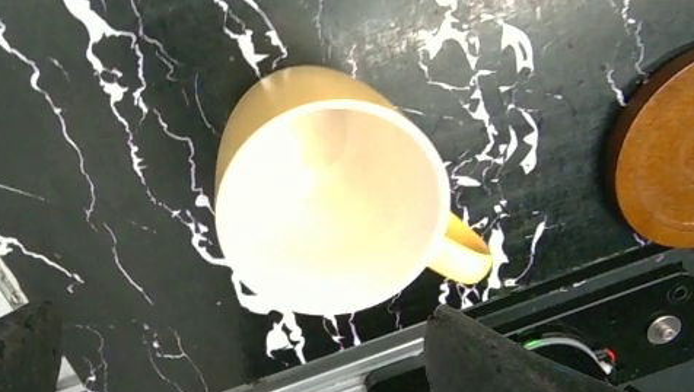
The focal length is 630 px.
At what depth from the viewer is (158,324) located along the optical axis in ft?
1.12

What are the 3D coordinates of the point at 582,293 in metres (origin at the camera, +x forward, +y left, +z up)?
(0.395, -0.137, -0.059)

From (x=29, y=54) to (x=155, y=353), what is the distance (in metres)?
0.18

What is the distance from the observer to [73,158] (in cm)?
29.3

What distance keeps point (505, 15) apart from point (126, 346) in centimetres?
26.2

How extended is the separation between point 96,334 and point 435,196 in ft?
0.71

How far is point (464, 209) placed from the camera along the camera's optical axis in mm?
348

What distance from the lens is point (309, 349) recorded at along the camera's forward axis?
36.7 cm

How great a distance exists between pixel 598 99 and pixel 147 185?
0.751 ft

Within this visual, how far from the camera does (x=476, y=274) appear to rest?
0.828 ft

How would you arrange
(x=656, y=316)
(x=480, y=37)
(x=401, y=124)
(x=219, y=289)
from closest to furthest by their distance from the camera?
(x=401, y=124)
(x=480, y=37)
(x=219, y=289)
(x=656, y=316)

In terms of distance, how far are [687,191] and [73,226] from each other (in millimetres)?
320

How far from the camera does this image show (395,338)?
1.234ft

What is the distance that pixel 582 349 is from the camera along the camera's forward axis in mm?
372

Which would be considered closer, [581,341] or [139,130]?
[139,130]

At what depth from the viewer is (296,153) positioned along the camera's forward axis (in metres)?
0.30

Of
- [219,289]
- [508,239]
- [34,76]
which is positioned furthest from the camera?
[508,239]

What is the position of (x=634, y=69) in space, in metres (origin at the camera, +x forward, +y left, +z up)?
(0.334, -0.138, 0.061)

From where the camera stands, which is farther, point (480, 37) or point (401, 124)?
point (480, 37)

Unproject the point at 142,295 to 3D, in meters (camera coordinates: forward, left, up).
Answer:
(0.331, 0.112, -0.054)

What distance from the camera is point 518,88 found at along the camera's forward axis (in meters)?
0.33

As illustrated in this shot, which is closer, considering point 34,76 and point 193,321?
point 34,76

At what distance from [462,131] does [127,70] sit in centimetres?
16.6
